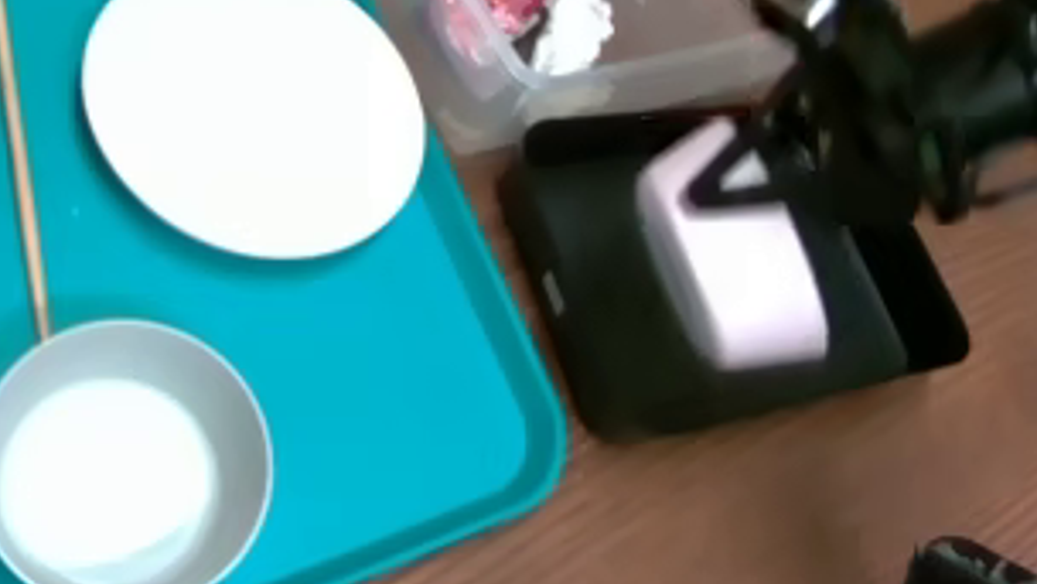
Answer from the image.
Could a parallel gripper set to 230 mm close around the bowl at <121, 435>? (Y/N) Y
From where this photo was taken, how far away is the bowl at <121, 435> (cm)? 48.9 cm
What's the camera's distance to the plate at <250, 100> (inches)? 23.6 in
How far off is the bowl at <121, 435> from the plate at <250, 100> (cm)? 19.7 cm
